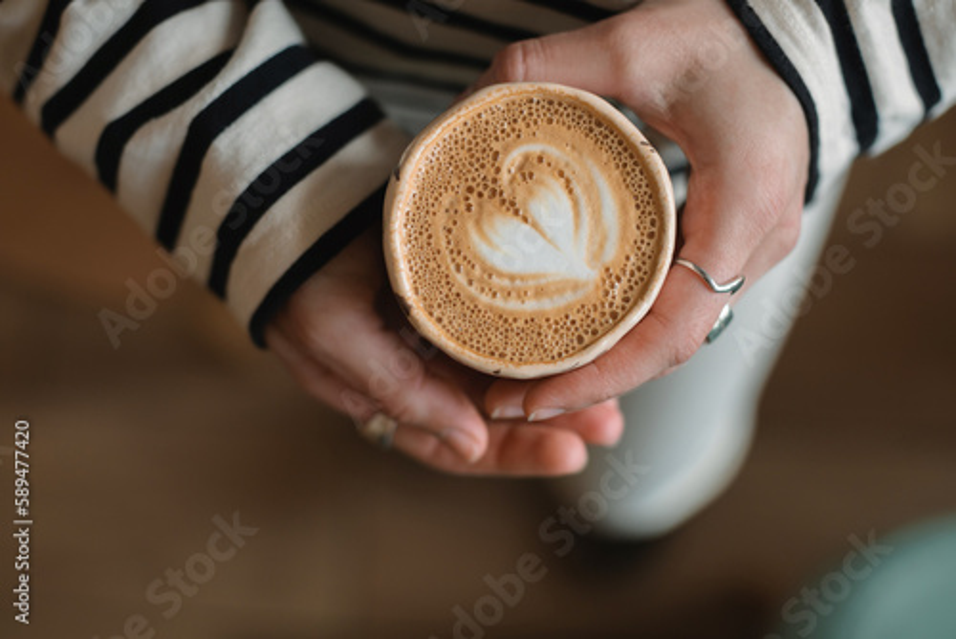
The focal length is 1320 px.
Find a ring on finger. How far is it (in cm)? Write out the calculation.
Pixel: (716, 289)
Edge pixels: (698, 264), (727, 326)
Apparent span = sqrt((727 - 698)^2 + (326 - 264)^2) = 68 px
Physical span ≈ 2.0 cm
Distance from the camera = focal length * physical span / apparent span = 1320 * 2.0 / 68 = 38.8 cm
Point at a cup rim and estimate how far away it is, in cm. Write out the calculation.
Pixel: (402, 266)
Edge pixels: (394, 293), (666, 167)
Apparent span = sqrt((666 - 394)^2 + (293 - 167)^2) = 300 px
Physical span ≈ 8.1 cm
Distance from the camera = focal length * physical span / apparent span = 1320 * 8.1 / 300 = 35.6 cm
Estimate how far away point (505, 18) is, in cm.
39.2
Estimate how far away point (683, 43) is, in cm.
36.3
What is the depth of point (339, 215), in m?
0.37
